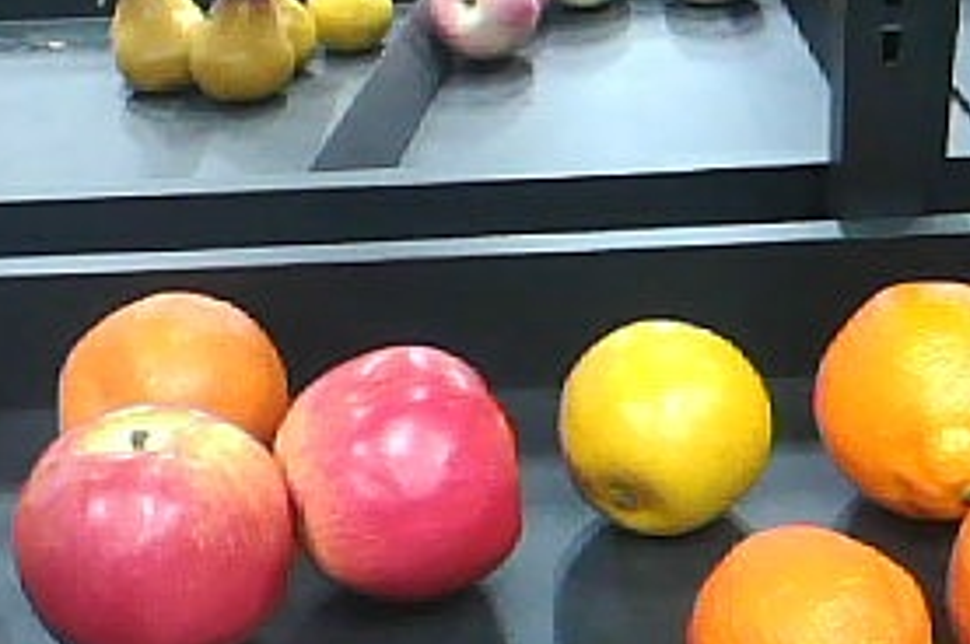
Does the width of the lemon fall short of 16 cm? Return JSON.
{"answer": true}

which direction does the apple need to be dragged to reach the lemon, right or left? Return JSON.
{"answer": "right"}

Image-space vertical direction needed to move the apple onto the lemon: up or down? Return JSON.
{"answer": "up"}

